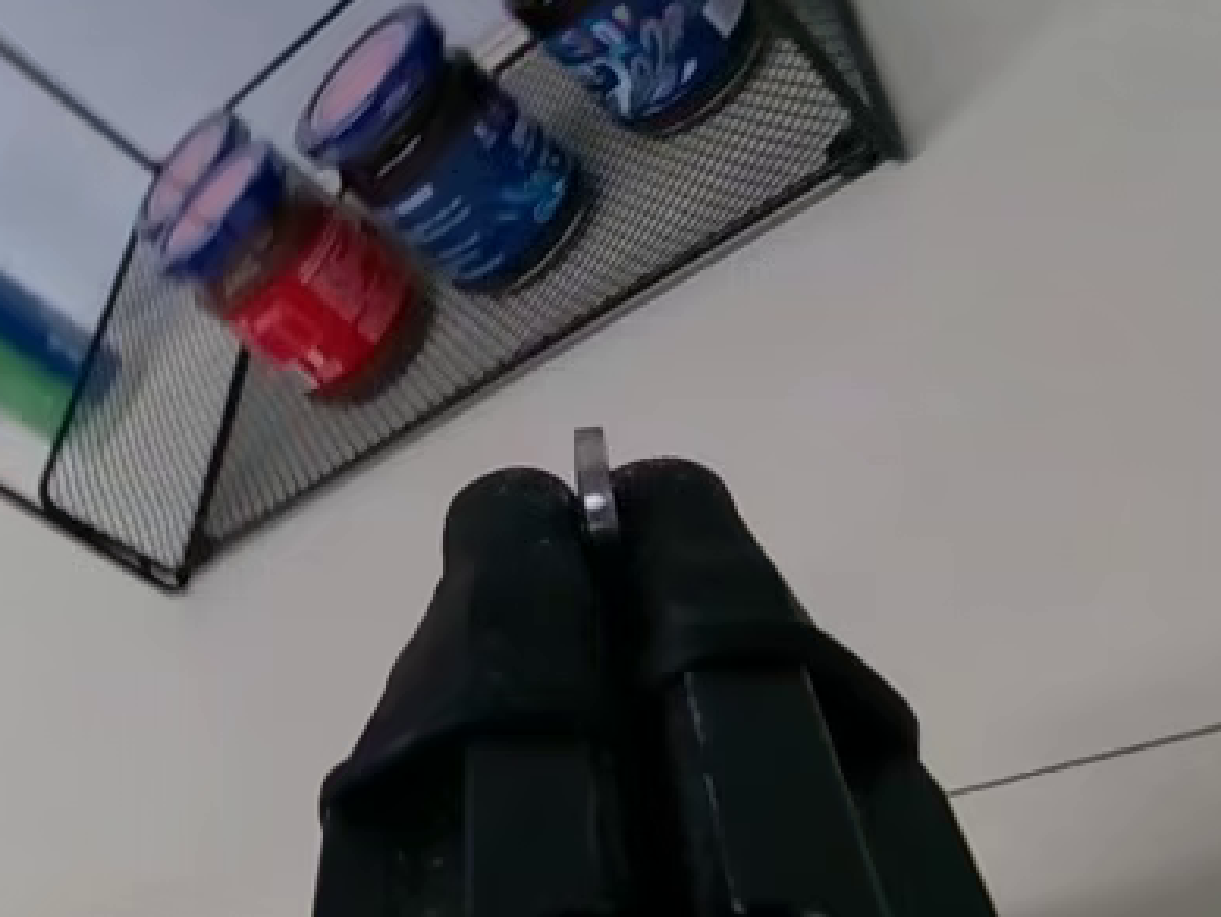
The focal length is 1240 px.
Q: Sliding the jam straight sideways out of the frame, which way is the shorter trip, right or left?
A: Left
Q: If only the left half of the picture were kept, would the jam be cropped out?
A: No
